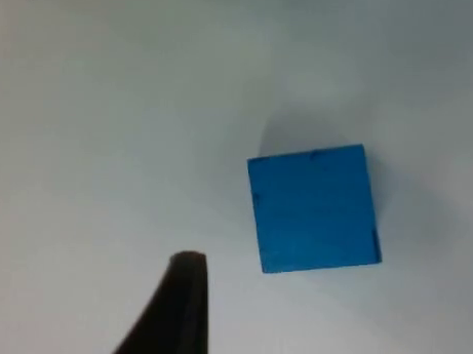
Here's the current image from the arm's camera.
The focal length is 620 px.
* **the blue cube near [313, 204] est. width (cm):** 5
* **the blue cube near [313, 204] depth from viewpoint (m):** 0.26
